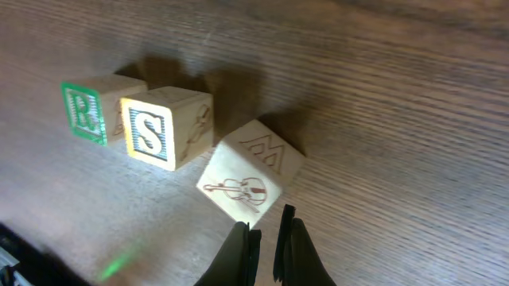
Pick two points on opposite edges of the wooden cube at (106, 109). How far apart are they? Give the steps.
Actual size ~ 3.7 cm
Edge pixels: (102, 76), (111, 142)
Apparent size = sqrt((111 - 102)**2 + (142 - 76)**2) = 67 px
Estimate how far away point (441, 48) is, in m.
0.085
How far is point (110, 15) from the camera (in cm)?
14.5
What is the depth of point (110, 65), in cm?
15.8
